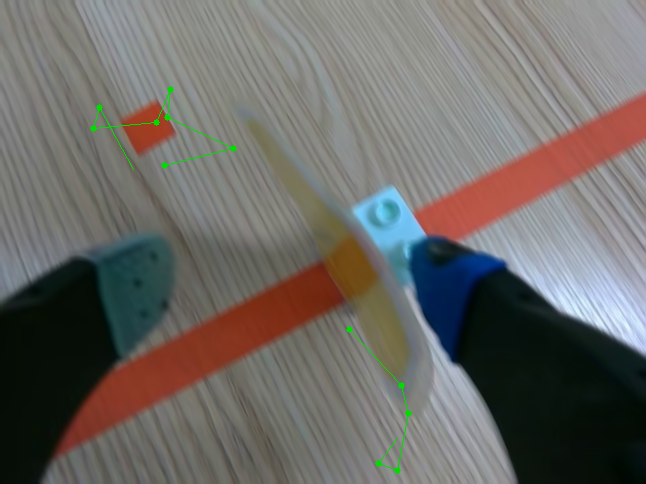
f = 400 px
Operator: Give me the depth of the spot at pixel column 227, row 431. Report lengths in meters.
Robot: Approximately 0.155 meters.
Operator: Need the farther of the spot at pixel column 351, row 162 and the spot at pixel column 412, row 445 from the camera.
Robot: The spot at pixel column 351, row 162.
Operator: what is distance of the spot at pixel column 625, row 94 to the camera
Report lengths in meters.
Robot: Approximately 0.187 meters.
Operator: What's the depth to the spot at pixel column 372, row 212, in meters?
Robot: Approximately 0.174 meters.
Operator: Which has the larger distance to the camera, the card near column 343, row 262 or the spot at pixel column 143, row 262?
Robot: The card near column 343, row 262.
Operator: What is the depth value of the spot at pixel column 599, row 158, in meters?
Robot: Approximately 0.180 meters.
